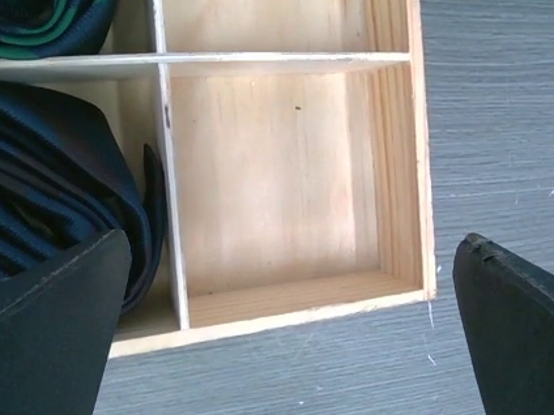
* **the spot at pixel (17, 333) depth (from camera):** 9.6 cm
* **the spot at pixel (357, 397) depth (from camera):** 30.5 cm
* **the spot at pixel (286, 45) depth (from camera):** 27.2 cm
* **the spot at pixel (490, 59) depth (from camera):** 31.1 cm
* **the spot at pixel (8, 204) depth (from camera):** 19.9 cm
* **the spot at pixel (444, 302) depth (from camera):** 31.5 cm
